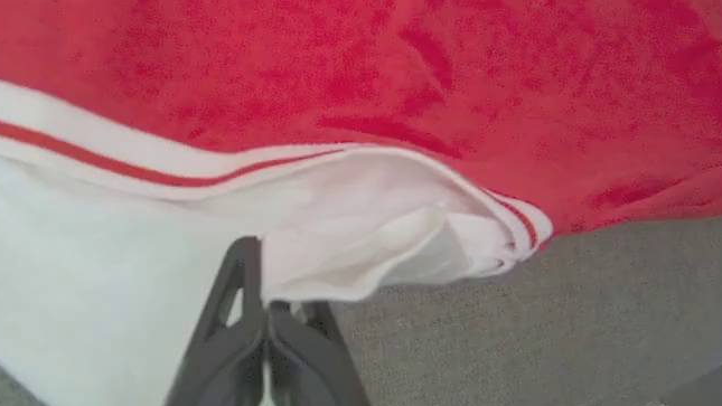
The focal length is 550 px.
**Give the depth of the spot at (541, 276) relative to the camera. Measure in centimetres.**
Around 22.7cm.

**What's the depth to the spot at (37, 210) in centimetres?**
The camera is 12.9cm from the spot at (37, 210).

**Based on this photo, what's the distance between the spot at (506, 15) and the white sleeve near (66, 310) in centimetres?**
Best guess: 20.3cm.

